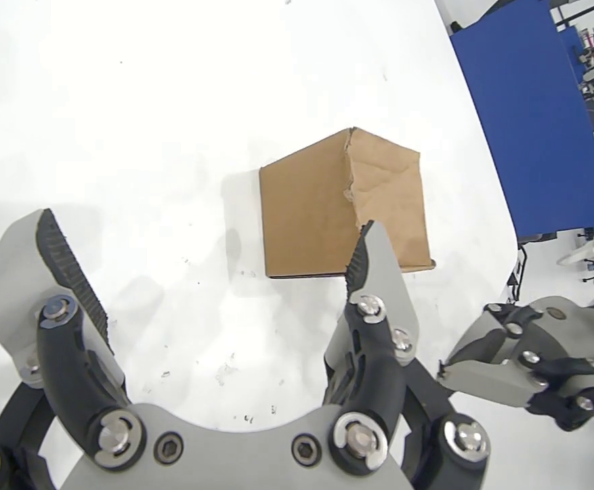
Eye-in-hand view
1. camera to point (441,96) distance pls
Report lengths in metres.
0.522 metres.
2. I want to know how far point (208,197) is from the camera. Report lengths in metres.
0.203 metres.
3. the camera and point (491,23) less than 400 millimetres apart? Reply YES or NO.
NO.
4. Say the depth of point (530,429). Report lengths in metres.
2.635 metres.
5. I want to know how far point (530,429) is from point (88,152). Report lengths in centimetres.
337.4 centimetres.
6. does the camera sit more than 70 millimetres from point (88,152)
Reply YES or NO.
YES.
